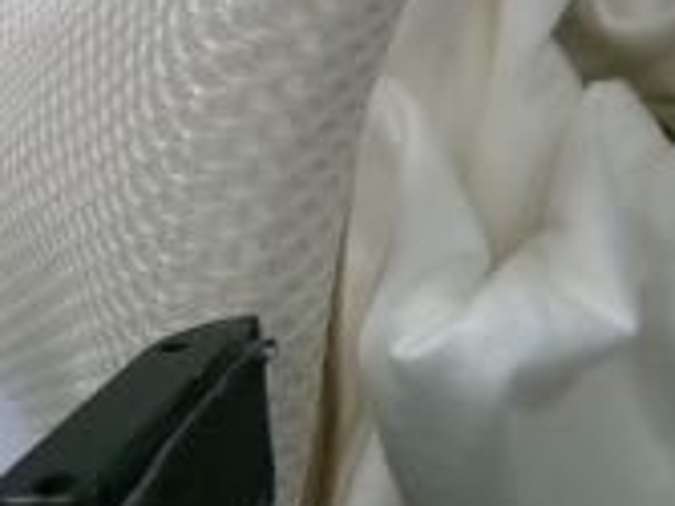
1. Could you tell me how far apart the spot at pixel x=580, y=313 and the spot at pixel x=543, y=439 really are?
1.4 centimeters
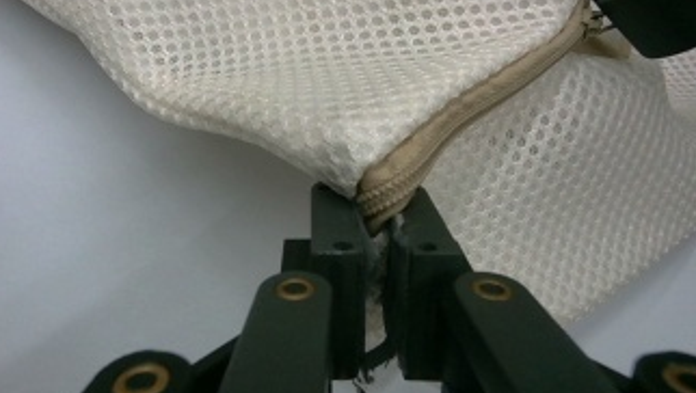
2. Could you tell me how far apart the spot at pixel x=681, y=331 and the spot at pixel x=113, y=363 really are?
19.8 centimeters
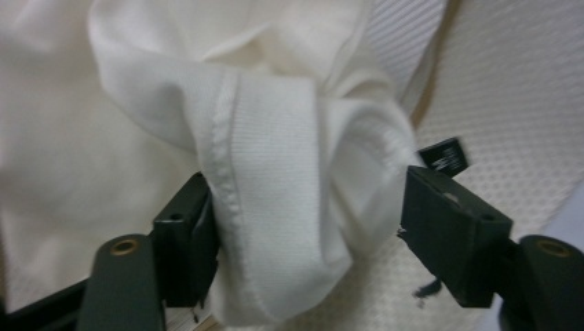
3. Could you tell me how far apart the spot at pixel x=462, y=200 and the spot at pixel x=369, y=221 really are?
2.9 centimeters
